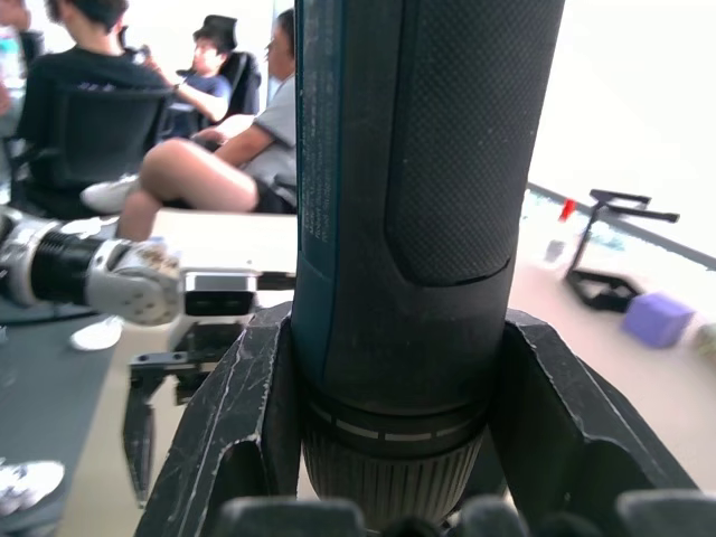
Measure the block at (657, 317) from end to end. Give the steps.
Real size: about 6.5 cm
Edges: (644, 343), (668, 296)
Apparent size = sqrt((668 - 644)^2 + (343 - 296)^2) = 53 px
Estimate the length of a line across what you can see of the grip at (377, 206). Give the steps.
Real size: about 3.3 cm
Edges: (299, 205), (521, 208)
Apparent size = sqrt((521 - 299)^2 + (208 - 205)^2) = 222 px
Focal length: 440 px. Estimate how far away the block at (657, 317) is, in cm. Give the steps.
Distance = focal length * real size / apparent size = 440 * 6.5 / 53 = 54.0 cm
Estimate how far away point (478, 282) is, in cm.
6.5
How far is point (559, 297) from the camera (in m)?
0.613
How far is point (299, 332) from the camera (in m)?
0.075
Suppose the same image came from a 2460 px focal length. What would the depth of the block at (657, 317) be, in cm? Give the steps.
Distance = focal length * real size / apparent size = 2460 * 6.5 / 53 = 301.7 cm
